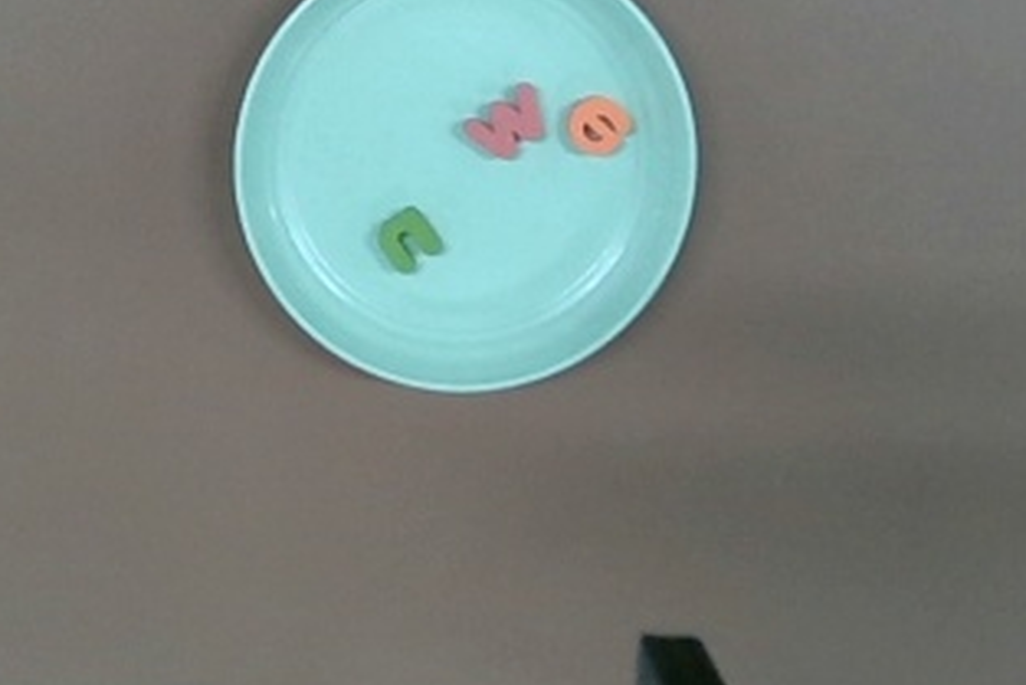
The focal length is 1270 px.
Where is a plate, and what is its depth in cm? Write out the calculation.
Location: (385, 106)
Endpoints: (237, 163), (696, 163)
Span in pixels = 696 - 237 = 459 px
Real span ~ 19.7 cm
Distance from the camera = focal length * real span / span in pixels = 1270 * 19.7 / 459 = 54.5 cm
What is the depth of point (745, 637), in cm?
60.6
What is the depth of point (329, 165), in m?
0.562
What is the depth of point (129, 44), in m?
0.564
